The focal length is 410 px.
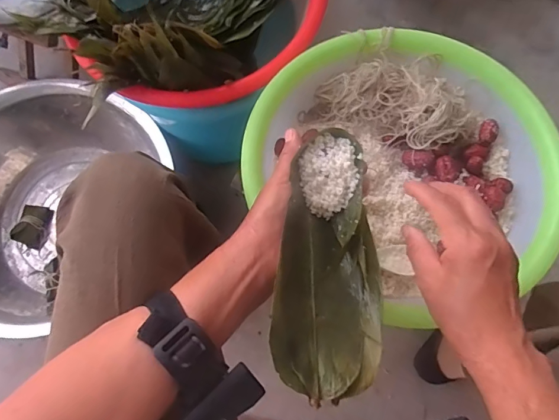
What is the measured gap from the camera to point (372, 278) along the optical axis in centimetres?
34.1

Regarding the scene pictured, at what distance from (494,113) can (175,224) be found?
45.1cm

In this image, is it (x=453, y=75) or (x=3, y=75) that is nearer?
(x=453, y=75)

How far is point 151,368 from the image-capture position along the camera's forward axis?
27.5 centimetres

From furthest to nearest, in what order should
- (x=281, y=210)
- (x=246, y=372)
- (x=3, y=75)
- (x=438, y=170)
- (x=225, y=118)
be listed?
(x=3, y=75) > (x=225, y=118) > (x=438, y=170) > (x=281, y=210) > (x=246, y=372)

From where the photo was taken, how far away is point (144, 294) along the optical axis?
33.4 cm

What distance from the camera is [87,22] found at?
529 mm

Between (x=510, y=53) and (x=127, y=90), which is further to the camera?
(x=510, y=53)

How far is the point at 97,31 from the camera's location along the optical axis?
524mm

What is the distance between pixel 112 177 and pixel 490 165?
48.1cm

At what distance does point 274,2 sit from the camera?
592 mm

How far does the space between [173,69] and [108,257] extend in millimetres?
272

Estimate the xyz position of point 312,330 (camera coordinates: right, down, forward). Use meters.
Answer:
(0.025, 0.091, 0.311)

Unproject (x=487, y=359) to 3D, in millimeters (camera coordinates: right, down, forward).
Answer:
(142, 103, 290)

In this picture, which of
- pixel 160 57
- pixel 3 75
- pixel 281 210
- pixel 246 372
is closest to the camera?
pixel 246 372

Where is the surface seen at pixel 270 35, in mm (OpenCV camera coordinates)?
(-15, -286, 670)

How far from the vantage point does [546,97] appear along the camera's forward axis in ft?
3.027

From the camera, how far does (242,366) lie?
0.306m

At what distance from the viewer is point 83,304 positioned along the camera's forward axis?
32.0cm

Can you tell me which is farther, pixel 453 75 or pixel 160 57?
pixel 453 75

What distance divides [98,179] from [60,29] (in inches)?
12.57

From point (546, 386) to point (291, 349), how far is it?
167mm

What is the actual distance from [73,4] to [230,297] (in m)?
0.468
